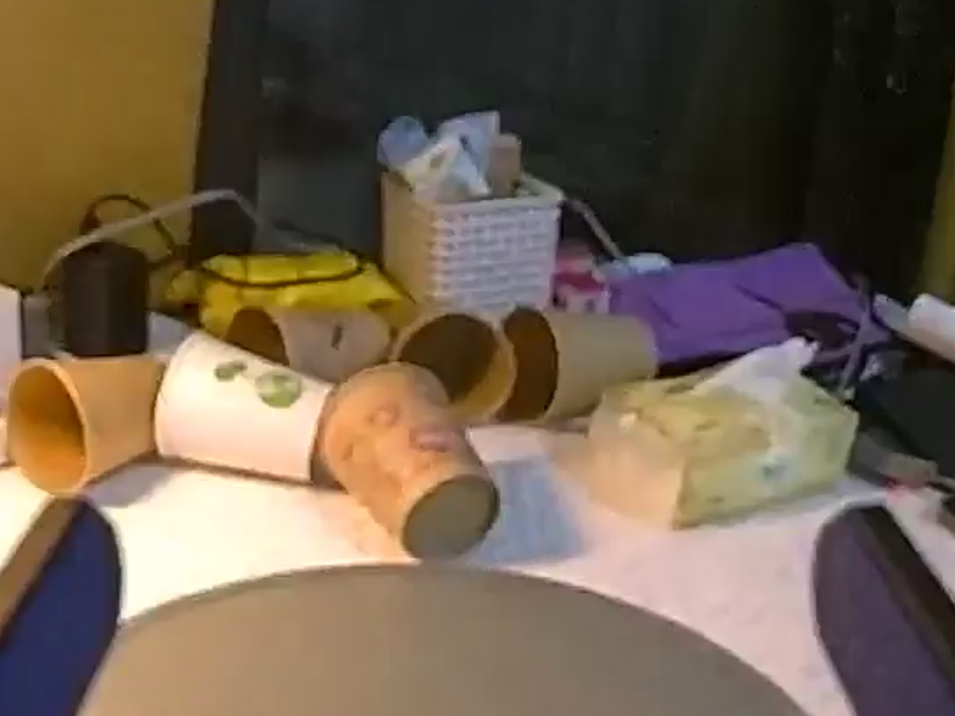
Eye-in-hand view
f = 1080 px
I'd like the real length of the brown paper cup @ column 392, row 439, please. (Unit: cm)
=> around 10.1 cm
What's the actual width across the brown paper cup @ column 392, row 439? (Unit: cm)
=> Something like 6.0 cm.
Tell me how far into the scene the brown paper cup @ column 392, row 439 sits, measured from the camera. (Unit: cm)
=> Depth: 49.4 cm.
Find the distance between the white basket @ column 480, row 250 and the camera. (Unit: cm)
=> I'd say 70.4 cm.
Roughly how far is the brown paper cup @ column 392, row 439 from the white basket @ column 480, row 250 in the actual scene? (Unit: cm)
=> Around 23.1 cm.
